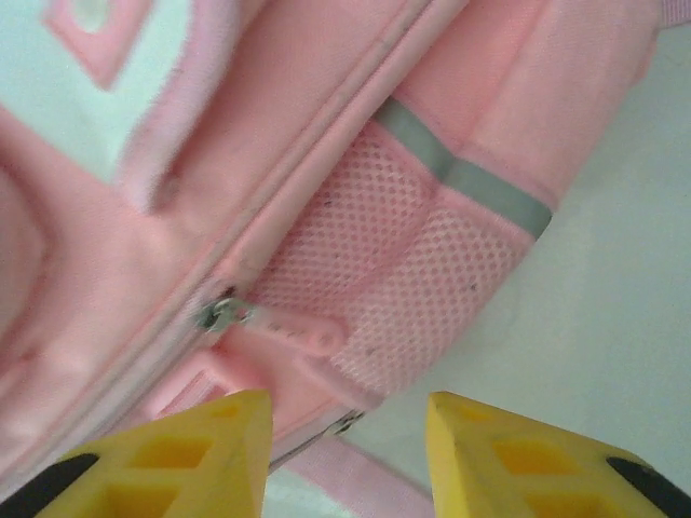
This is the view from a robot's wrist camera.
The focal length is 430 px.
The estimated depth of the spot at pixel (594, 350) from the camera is 172 mm.
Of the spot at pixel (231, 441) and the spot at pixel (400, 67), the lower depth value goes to the spot at pixel (231, 441).
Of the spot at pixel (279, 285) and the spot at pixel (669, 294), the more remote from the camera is the spot at pixel (669, 294).
